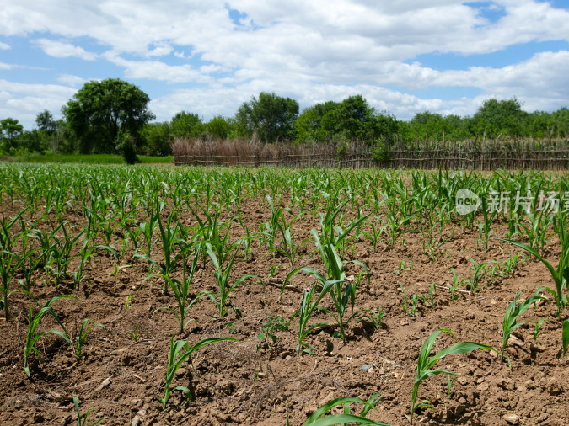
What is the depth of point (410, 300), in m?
2.248
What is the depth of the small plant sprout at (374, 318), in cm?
207.2
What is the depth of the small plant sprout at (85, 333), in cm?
184.7
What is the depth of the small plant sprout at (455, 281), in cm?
244.7
